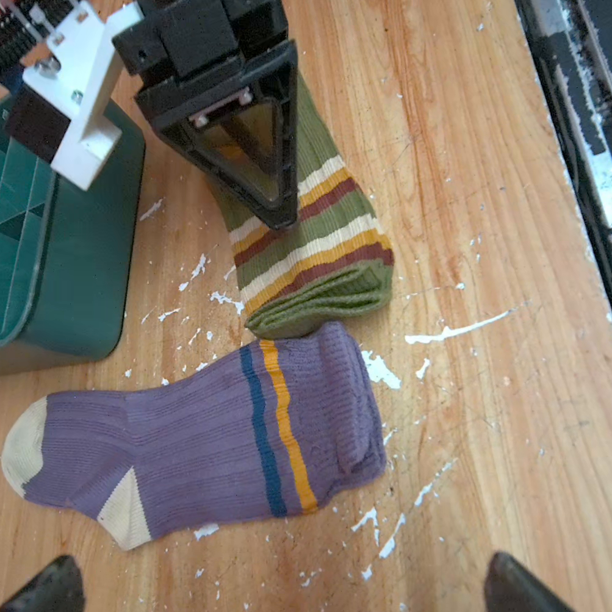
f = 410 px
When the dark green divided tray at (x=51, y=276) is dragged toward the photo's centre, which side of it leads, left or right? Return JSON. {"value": "right"}
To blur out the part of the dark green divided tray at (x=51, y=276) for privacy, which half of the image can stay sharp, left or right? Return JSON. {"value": "right"}
